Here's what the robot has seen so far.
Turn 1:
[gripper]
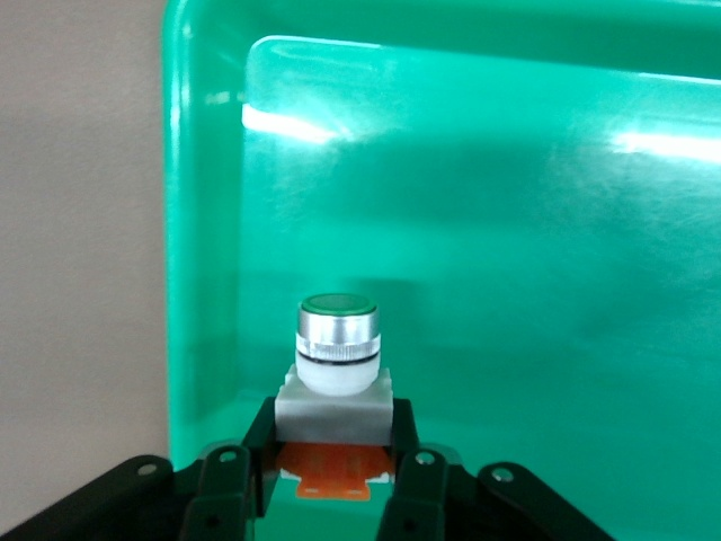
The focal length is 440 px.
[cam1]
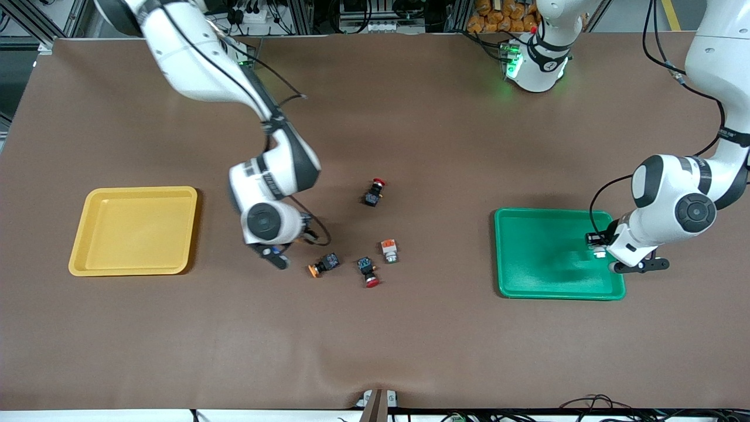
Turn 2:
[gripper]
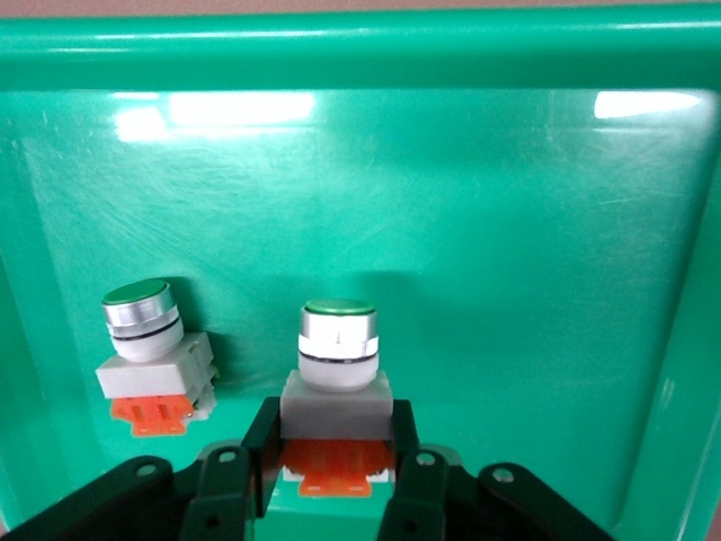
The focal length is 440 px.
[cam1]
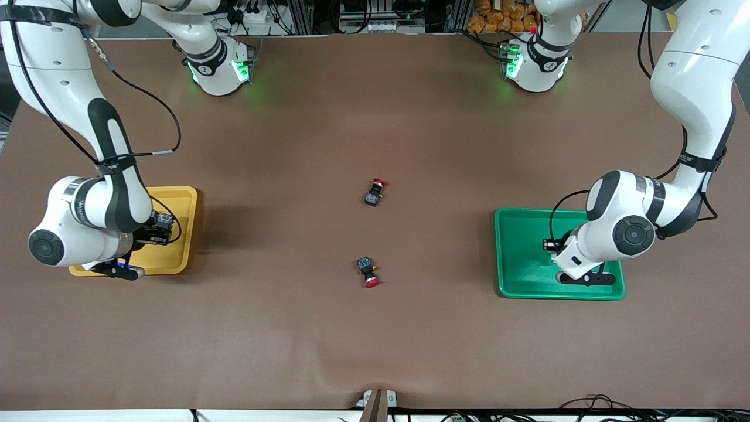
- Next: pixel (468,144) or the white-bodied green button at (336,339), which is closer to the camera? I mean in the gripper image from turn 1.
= white-bodied green button at (336,339)
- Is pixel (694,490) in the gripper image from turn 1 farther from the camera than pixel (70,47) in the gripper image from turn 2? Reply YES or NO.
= YES
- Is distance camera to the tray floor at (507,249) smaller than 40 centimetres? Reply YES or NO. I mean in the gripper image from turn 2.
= YES
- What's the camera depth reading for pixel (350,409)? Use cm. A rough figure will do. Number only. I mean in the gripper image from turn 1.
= 13
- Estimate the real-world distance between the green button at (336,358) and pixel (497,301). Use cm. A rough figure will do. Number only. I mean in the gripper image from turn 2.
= 8
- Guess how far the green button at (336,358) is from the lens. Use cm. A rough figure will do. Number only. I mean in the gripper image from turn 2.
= 14
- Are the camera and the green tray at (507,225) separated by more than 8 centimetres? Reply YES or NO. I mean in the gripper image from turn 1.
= YES
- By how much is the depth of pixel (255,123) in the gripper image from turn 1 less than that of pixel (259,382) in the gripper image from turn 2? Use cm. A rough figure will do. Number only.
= 4
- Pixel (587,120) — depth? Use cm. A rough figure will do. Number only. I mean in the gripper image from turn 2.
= 16
